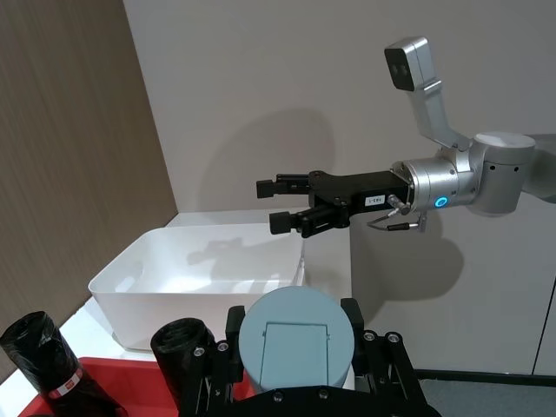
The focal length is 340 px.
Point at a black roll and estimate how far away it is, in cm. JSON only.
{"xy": [33, 343], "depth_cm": 31.8}
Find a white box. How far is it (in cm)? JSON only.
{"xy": [192, 271], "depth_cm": 64.9}
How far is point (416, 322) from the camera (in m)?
1.04
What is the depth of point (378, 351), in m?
0.15
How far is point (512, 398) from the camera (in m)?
1.05
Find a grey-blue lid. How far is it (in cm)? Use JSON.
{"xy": [296, 334], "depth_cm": 15.4}
